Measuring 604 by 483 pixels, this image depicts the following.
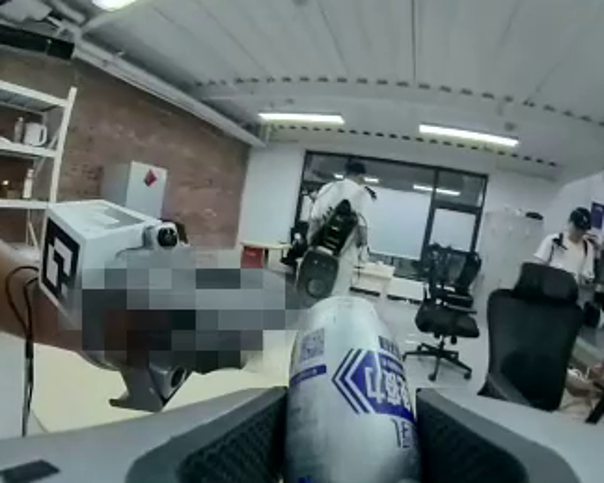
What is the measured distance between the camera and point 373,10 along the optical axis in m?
1.850

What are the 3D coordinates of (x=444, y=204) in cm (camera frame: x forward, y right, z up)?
(470.3, 261.4, 70.6)

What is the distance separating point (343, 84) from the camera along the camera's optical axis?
3224mm

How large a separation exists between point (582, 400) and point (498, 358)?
2109 millimetres

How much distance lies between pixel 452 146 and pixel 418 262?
2.278 metres

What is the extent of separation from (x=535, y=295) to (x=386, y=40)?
2.484m

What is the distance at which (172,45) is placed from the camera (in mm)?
2902

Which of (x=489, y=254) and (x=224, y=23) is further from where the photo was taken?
(x=489, y=254)

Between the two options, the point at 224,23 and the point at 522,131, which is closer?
the point at 224,23

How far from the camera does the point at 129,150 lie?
3.358m

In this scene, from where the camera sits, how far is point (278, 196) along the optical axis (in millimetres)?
5607

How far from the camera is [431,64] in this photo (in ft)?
7.782

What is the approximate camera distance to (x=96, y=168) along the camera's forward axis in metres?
2.985

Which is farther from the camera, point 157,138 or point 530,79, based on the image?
point 157,138

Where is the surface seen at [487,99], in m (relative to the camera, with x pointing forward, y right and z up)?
(2.649, 2.134, 1.720)

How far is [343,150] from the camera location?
17.051ft

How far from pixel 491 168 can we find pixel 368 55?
3.319 m

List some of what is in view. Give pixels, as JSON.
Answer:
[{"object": "bottle", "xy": [347, 463]}]
